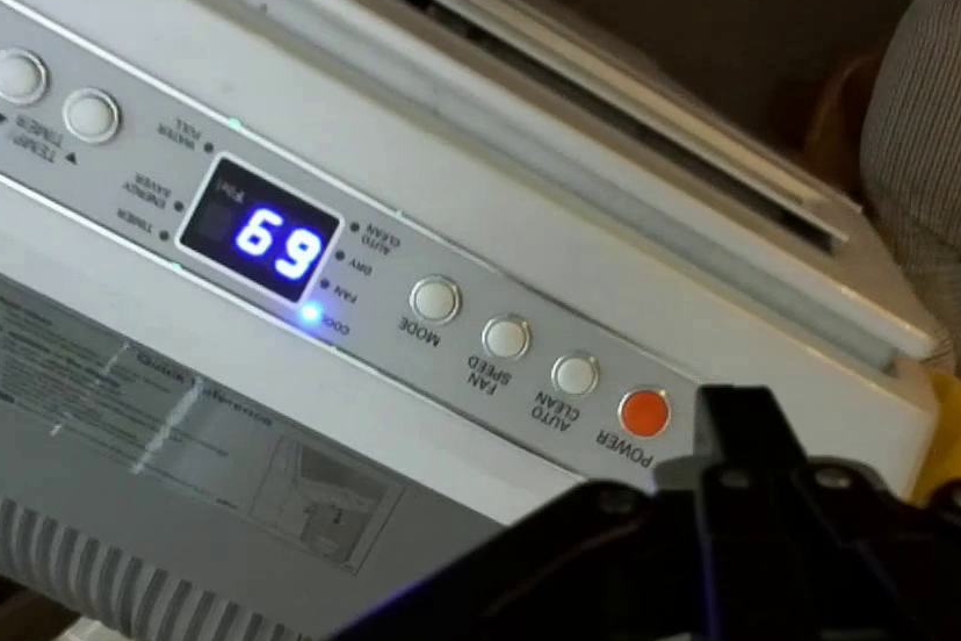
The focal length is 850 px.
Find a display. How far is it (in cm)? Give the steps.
Pixel: (259, 231)
Opposite edges: (199, 198), (321, 263)
Span in the image = sqrt((321 - 199)^2 + (263 - 198)^2) = 138 px
True span ≈ 4.1 cm
Depth = focal length * true span / span in the image = 850 * 4.1 / 138 = 25.3 cm
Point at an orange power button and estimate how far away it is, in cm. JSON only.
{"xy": [645, 405], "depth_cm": 28.1}
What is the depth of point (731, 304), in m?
0.276
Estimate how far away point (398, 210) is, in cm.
26.4
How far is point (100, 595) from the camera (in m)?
0.501
